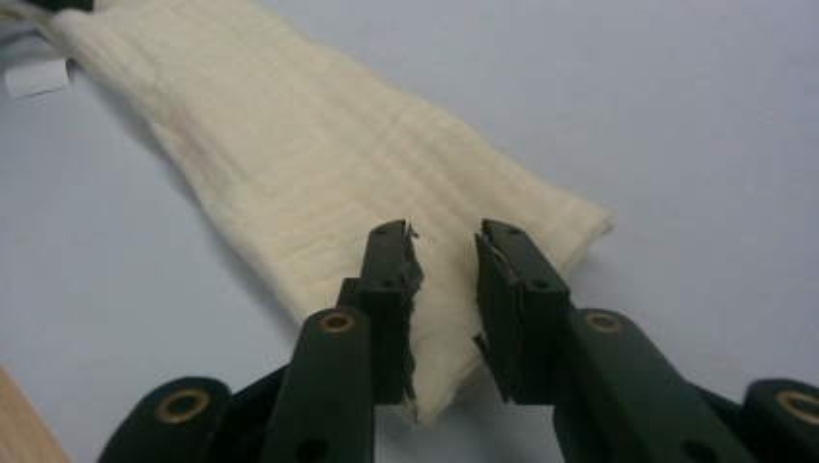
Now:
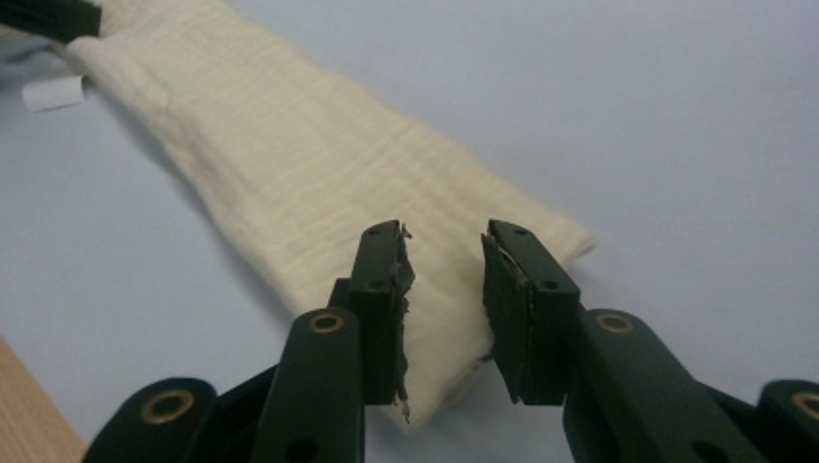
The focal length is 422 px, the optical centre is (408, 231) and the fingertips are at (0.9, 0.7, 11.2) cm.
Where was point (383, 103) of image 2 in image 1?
[383, 78]
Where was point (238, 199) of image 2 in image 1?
[230, 186]
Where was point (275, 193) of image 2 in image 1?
[271, 183]
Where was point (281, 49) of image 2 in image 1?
[275, 24]
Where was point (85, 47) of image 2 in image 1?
[70, 21]
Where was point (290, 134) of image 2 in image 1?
[285, 112]
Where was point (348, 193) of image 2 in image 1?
[348, 186]
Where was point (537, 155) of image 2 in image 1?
[547, 133]
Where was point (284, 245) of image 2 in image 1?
[281, 238]
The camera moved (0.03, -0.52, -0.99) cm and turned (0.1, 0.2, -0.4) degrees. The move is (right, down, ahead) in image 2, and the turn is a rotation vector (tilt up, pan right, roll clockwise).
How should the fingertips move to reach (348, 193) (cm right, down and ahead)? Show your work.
Same point in image 1: (348, 186)
Lens distortion: small
Without the rotation = (348, 186) rotated by (-0.1, -0.2, 0.4) degrees = (347, 186)
Parallax in y = 186 - 193 = -7 px, too small to triangulate
Depth by eye ~ 14.2 cm
Right of the camera = (x - centre x) * depth / focal length = (348 - 408) * 14.2 / 422 = -2.0 cm
Down from the camera = (y - centre y) * depth / focal length = (193 - 231) * 14.2 / 422 = -1.3 cm
From the fingertips = (right, down, depth) - fingertips = (-2.0, -1.3, 14.2) - (0.9, 0.7, 11.2) = (-2.9, -2.0, 3.0) cm
Between the fingers? no
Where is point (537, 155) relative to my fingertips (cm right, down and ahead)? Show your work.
Same point in image 1: (547, 133)
Lens distortion: small
Without the rotation = (547, 133) rotated by (-0.1, -0.2, 0.4) degrees = (546, 135)
Parallax in y = 135 - 155 = -20 px
Pixels from centre = 135 - 231 = -96 px
Depth = (focal length * move down - pixels from centre * move ahead) / parallax = (422 * (-0.52) - (-96) * (-0.99)) / (-20) = (-219.44 - 95.04) / (-20) = -314.48 / (-20) = 15.7 cm
Right of the camera = (x - centre x) * depth / focal length = (537 - 408) * 15.7 / 422 = 4.8 cm
Down from the camera = (y - centre y) * depth / focal length = (155 - 231) * 15.7 / 422 = -2.8 cm
From the fingertips = (right, down, depth) - fingertips = (4.8, -2.8, 15.7) - (0.9, 0.7, 11.2) = (3.9, -3.5, 4.5) cm
Between the fingers? no
